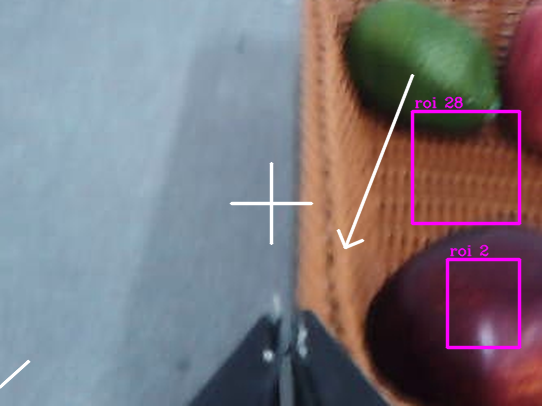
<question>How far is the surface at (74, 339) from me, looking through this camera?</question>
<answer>26.9 cm</answer>
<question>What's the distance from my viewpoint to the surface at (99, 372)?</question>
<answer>25.9 cm</answer>
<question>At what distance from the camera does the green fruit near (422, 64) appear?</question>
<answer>33.8 cm</answer>
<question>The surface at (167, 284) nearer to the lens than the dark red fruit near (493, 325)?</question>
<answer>no</answer>
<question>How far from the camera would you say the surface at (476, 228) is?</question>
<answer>22.2 cm</answer>
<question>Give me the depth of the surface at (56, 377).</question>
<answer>25.6 cm</answer>
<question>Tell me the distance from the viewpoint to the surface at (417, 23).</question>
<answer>34.6 cm</answer>
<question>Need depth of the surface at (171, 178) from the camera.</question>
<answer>34.8 cm</answer>
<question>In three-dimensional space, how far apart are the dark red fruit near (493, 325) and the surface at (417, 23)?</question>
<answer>19.2 cm</answer>
